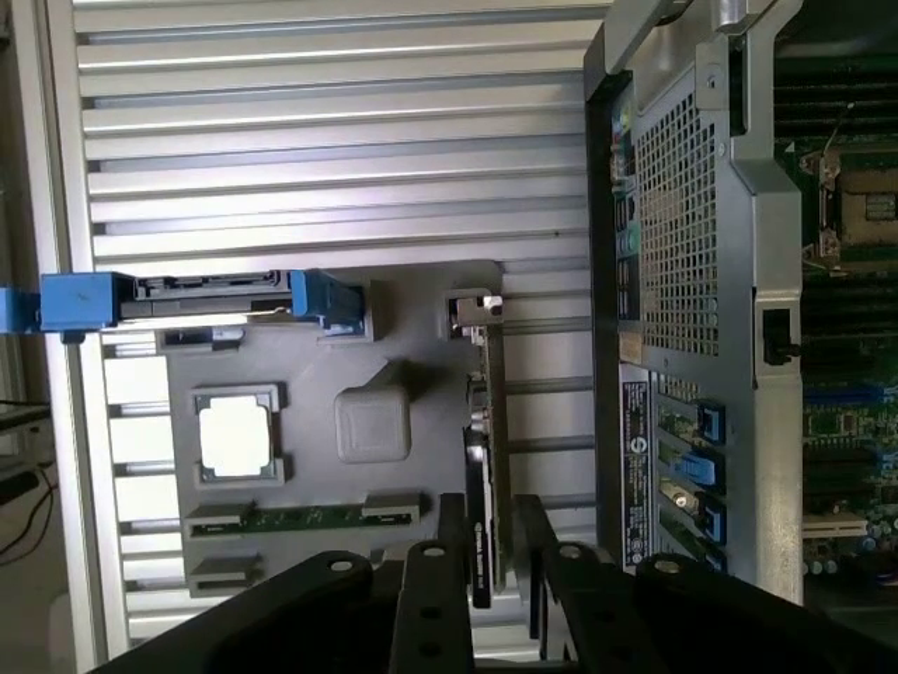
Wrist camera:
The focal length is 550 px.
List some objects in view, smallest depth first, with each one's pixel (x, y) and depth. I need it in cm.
1. silver computer case: [717, 319]; 22.1 cm
2. green expansion card: [212, 520]; 33.0 cm
3. green motherboard: [836, 142]; 33.4 cm

